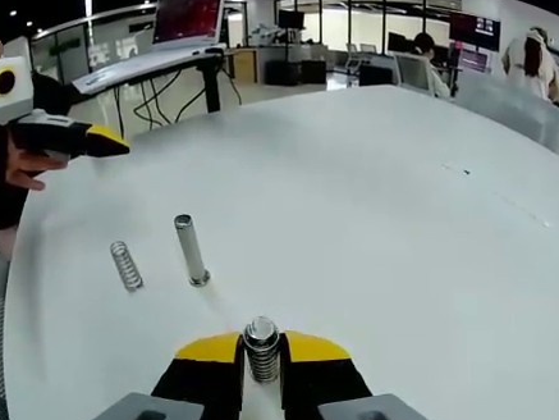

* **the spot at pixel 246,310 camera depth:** 0.174 m
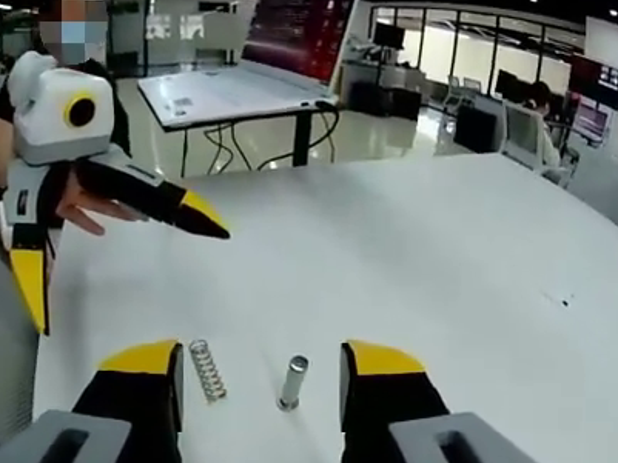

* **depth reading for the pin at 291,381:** 0.197 m
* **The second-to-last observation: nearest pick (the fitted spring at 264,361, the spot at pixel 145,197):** The fitted spring at 264,361
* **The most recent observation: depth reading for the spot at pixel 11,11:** 2.583 m
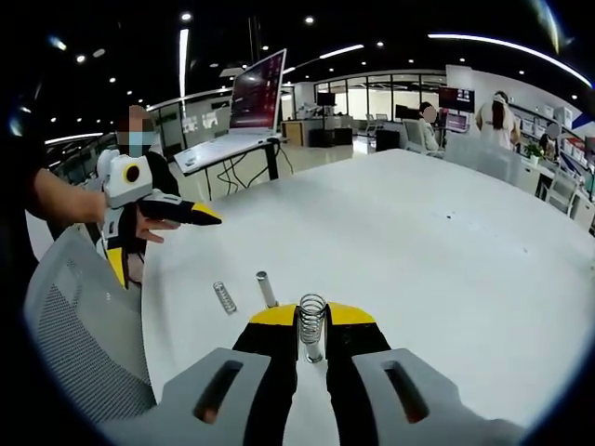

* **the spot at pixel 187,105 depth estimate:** 4.152 m
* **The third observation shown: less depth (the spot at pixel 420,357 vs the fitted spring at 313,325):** The fitted spring at 313,325
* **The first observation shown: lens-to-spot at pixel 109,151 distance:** 0.219 m
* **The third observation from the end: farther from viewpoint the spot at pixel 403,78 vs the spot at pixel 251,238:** The spot at pixel 403,78
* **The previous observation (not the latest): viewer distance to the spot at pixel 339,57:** 0.418 m
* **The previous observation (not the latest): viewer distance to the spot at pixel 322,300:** 0.323 m
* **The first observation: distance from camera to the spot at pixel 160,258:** 0.212 m
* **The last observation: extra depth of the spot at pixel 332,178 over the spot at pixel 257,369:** 0.546 m
